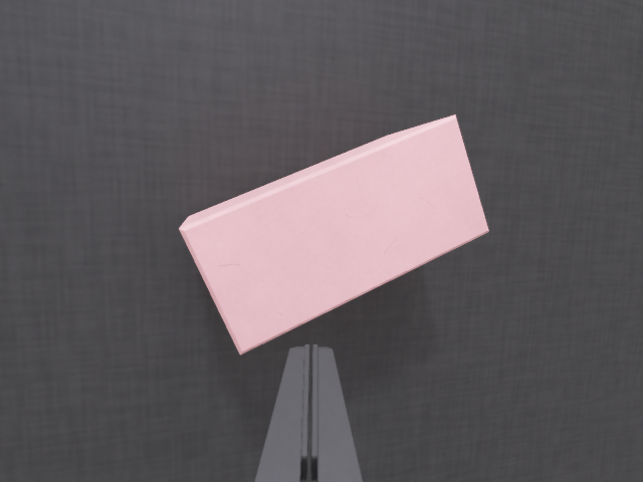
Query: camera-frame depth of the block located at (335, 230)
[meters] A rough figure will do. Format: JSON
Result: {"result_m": 0.13}
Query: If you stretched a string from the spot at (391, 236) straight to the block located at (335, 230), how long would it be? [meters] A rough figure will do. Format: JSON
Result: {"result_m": 0.02}
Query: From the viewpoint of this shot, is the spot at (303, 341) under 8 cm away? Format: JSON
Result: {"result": false}
